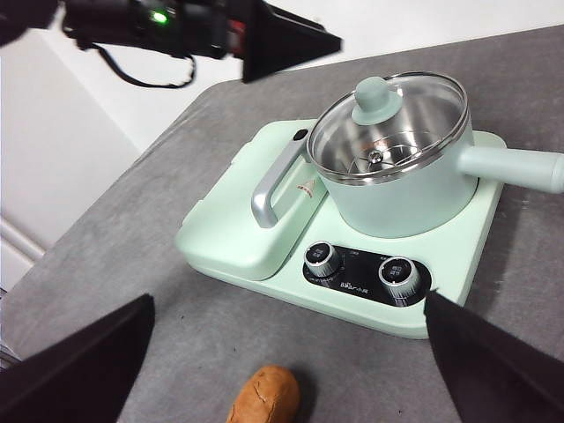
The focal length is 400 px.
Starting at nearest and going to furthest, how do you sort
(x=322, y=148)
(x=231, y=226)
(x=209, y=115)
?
(x=322, y=148)
(x=231, y=226)
(x=209, y=115)

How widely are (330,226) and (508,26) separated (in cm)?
50.3

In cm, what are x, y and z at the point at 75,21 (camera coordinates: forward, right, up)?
(30.3, -16.3, 14.4)

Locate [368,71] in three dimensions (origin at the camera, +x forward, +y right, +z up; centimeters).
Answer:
(78.7, 15.7, 27.4)

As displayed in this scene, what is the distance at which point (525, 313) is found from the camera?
356 millimetres

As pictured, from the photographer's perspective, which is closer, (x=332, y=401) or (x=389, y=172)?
(x=389, y=172)

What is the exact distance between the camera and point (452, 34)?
0.72 metres

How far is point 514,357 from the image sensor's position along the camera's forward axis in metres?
0.08

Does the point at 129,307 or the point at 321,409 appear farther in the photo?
the point at 321,409

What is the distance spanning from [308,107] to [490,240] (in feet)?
1.56

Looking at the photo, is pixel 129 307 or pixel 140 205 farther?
pixel 140 205

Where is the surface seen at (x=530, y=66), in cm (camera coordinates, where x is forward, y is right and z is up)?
(58.6, 35.6, 21.2)

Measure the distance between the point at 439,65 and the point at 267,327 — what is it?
533 millimetres

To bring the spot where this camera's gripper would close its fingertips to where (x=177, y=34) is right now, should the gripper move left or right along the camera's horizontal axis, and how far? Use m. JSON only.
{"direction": "left", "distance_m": 0.089}

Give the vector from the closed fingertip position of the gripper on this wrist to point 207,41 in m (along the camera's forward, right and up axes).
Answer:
(0.198, -0.067, 0.166)

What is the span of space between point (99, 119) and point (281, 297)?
130.1 cm

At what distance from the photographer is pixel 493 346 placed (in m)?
0.09

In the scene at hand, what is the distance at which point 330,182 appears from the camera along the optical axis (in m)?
0.40

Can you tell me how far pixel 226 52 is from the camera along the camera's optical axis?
1.083 feet

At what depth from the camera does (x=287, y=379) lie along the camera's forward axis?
14.68 inches

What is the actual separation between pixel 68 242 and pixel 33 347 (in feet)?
0.84

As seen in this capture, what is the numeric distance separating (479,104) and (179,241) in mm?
464

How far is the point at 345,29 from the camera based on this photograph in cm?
82.3

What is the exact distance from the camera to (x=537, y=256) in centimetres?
38.7

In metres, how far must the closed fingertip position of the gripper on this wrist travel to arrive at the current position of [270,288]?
0.32

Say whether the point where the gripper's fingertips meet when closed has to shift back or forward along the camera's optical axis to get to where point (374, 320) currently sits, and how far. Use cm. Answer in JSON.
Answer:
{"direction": "forward", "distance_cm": 23.3}

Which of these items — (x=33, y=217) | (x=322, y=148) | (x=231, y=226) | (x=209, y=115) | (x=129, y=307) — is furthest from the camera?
(x=33, y=217)
